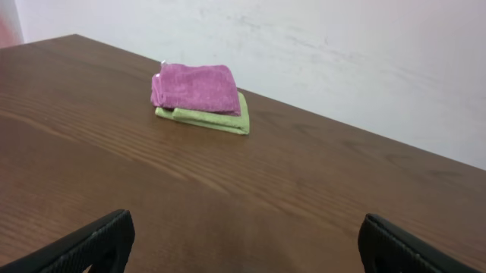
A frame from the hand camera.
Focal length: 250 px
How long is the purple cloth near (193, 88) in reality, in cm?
I'd guess 15.3cm.
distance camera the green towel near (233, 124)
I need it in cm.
Depth: 44.1cm.
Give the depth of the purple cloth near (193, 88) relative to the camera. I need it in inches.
That's 17.4in.
